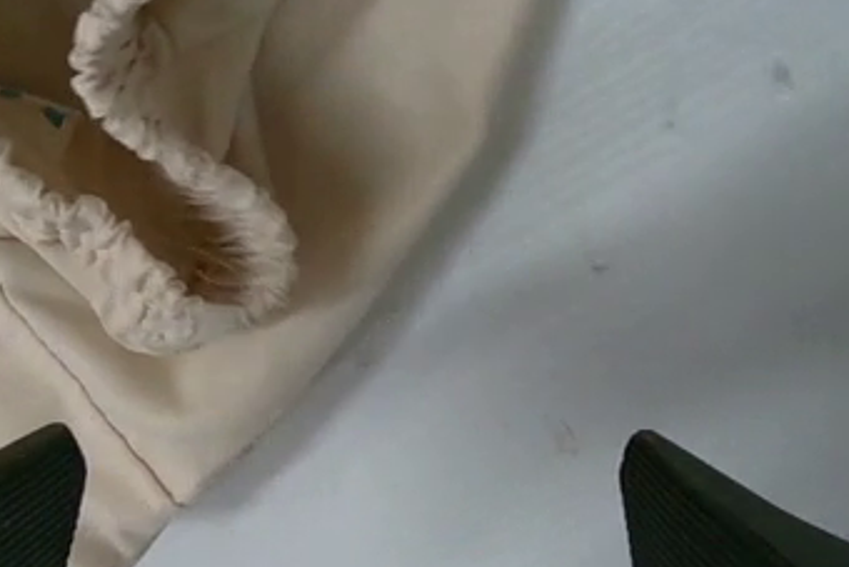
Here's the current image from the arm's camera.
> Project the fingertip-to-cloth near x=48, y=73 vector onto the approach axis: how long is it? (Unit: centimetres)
About 9.8 cm.
